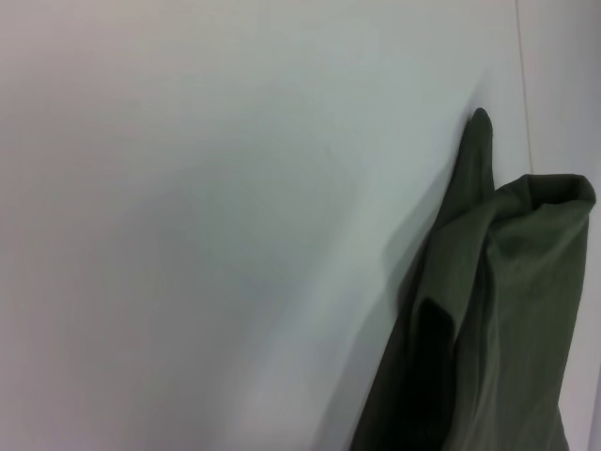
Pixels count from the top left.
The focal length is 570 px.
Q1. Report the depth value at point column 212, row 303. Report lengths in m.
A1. Roughly 0.131 m.

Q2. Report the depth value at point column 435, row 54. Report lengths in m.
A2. Roughly 0.248 m.

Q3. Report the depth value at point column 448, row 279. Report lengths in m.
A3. Roughly 0.227 m.

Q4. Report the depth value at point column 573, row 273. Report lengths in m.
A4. Roughly 0.303 m.

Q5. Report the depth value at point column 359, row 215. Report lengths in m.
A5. Roughly 0.195 m.

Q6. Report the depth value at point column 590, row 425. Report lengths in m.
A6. Roughly 0.956 m.

